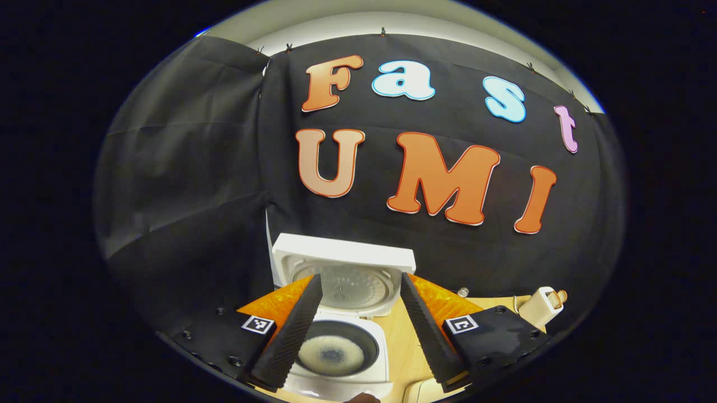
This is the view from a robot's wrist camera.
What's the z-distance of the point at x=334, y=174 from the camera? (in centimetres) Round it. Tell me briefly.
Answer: Looks like 71 centimeters.
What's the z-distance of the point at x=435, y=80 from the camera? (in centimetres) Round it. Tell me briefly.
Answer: Looks like 46 centimeters.
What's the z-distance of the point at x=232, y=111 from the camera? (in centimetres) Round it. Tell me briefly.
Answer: Looks like 56 centimeters.
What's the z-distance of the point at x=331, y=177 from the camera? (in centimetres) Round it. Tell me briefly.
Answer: Looks like 72 centimeters.
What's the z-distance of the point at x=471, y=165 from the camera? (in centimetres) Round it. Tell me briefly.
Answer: Looks like 47 centimeters.
